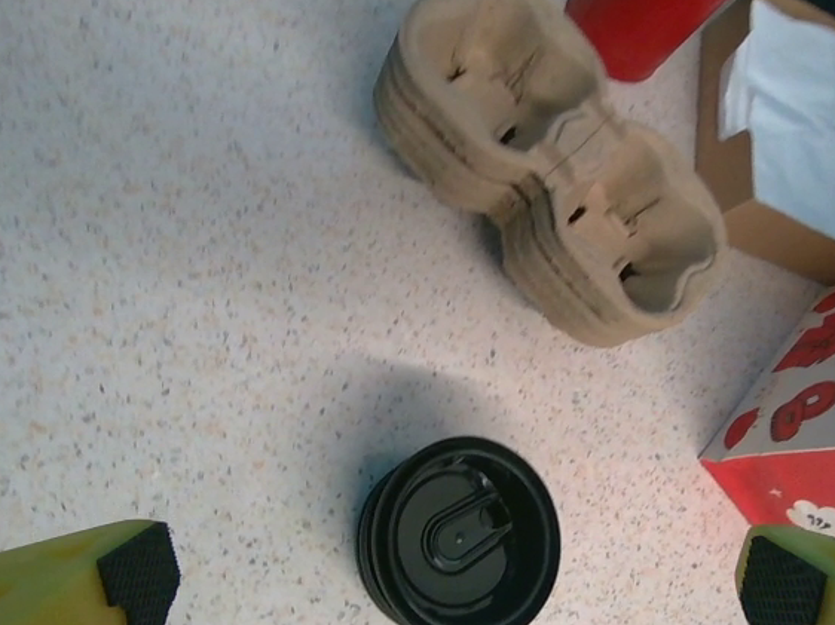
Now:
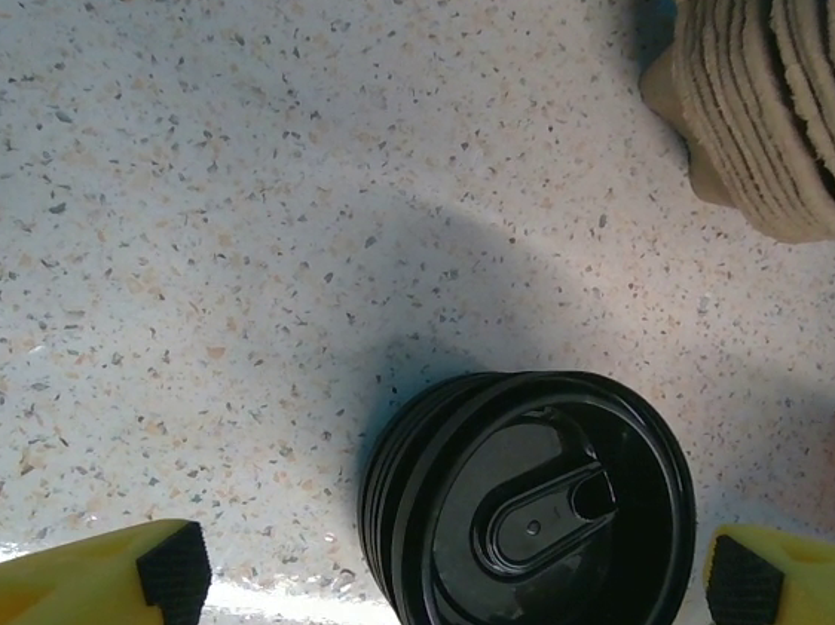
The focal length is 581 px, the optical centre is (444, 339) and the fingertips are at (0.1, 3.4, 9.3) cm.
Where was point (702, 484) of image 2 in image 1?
[604, 523]
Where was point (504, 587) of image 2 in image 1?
[451, 579]
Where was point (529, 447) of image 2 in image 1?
[451, 489]
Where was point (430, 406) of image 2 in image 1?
[390, 477]
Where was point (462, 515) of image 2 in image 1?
[415, 536]
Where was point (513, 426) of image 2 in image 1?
[438, 478]
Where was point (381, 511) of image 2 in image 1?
[365, 548]
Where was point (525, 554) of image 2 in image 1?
[458, 554]
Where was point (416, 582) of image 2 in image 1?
[393, 578]
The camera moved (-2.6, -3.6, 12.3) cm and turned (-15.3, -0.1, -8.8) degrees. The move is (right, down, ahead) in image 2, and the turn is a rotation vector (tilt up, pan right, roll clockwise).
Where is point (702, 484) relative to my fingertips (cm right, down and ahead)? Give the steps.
Match in image 1: (604, 523)
Lens distortion: small
With the camera's turn undone = (604, 523) rotated by (15.3, 0.1, 8.8) degrees = (580, 384)
Parallax in x = 580 - 702 = -122 px
Pixels from centre = 580 - 444 = 136 px
Depth = (focal length · move right - pixels from centre · move ahead) / parallax = (581 · (-2.6) - 136 · 12.3) / (-122) = (-1510.6 - 1672.8) / (-122) = -3183.4 / (-122) = 26.1 cm
Right of the camera = (x - centre x) · depth / focal length = (702 - 444) · 26.1 / 581 = 11.6 cm
Down from the camera = (y - centre y) · depth / focal length = (484 - 339) · 26.1 / 581 = 6.5 cm
Offset = (right, down, depth) - fingertips = (11.6, 6.5, 26.1) - (0.1, 3.4, 9.3) = (11.5, 3.1, 16.8) cm
If I closed now, would that point be between the fingertips? no
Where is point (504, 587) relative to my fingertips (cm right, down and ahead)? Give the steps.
Match in image 1: (451, 579)
Lens distortion: small
With the camera's turn undone = (451, 579) rotated by (15.3, 0.1, 8.8) degrees = (429, 411)
Parallax in y = 411 - 587 = -176 px
Pixels from centre = 411 - 339 = 72 px
Depth = (focal length · move down - pixels from centre · move ahead) / parallax = (581 · (-3.6) - 72 · 12.3) / (-176) = (-2091.6 - 885.6) / (-176) = -2977.2 / (-176) = 16.9 cm
Right of the camera = (x - centre x) · depth / focal length = (504 - 444) · 16.9 / 581 = 1.7 cm
Down from the camera = (y - centre y) · depth / focal length = (587 - 339) · 16.9 / 581 = 7.2 cm
Offset = (right, down, depth) - fingertips = (1.7, 7.2, 16.9) - (0.1, 3.4, 9.3) = (1.6, 3.8, 7.6) cm
If I closed now, would that point be between the fingertips? no
